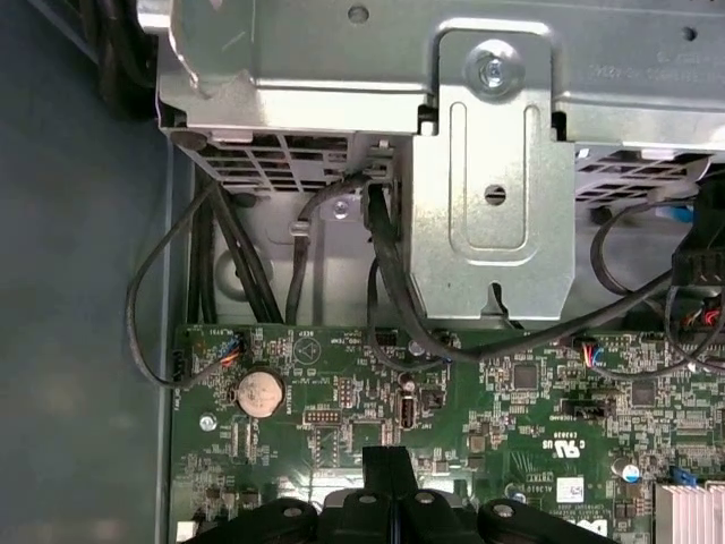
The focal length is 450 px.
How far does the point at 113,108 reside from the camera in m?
0.146

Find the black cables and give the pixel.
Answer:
(240,266)

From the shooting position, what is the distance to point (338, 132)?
0.131 m

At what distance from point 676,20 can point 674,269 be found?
8.6cm

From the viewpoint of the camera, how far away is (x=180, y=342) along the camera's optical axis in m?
0.202

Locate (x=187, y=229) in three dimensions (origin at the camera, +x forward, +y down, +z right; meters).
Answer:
(0.218, -0.023, -0.084)

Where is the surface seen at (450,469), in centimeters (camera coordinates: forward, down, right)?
(20.7, 8.9, 4.2)

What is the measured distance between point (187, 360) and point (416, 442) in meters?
0.110

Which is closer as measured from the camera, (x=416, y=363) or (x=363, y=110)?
(x=363, y=110)

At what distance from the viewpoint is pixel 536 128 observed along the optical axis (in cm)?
13.1

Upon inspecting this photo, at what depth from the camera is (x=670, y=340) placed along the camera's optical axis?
0.205m

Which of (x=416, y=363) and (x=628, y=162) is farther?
(x=416, y=363)

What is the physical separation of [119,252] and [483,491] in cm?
18.5

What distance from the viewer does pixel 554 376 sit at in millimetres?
212

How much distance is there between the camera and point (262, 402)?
7.81 inches

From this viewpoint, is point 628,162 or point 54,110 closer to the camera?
point 54,110

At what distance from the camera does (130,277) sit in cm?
16.6

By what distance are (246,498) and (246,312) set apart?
85mm
